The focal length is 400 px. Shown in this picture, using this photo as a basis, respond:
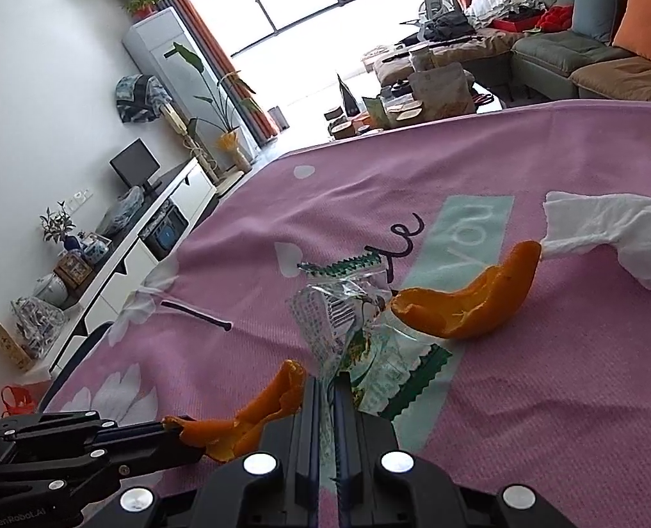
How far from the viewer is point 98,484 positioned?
0.385ft

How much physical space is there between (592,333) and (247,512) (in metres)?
0.132

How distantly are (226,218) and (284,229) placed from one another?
11.3 cm

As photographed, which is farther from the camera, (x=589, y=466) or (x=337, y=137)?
(x=337, y=137)

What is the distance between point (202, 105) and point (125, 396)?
3.162m

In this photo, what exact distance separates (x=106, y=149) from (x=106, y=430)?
2.697m

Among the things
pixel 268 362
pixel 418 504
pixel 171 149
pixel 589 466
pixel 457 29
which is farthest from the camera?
pixel 171 149

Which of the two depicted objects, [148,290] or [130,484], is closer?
[130,484]

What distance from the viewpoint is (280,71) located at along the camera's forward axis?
421.8 cm

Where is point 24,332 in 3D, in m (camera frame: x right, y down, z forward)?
(-1.344, 0.279, 1.354)

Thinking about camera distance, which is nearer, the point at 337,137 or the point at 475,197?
the point at 475,197

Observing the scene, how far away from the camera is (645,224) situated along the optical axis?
0.374 feet

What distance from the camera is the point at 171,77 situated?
276.1cm

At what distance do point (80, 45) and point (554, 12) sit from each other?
3141 millimetres

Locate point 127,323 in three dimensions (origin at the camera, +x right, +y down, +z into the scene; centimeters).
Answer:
(-16.7, 4.8, 29.9)

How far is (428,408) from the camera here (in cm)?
13.4

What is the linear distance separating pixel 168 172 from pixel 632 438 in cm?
298.0

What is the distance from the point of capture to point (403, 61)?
6.355ft

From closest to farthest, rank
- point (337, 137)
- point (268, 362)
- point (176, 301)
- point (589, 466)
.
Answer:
1. point (589, 466)
2. point (268, 362)
3. point (176, 301)
4. point (337, 137)

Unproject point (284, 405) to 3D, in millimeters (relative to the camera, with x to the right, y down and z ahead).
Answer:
(-16, 56, 148)

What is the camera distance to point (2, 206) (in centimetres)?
147.8

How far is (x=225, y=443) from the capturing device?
0.494 feet

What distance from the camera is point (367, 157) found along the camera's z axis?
33.3 cm
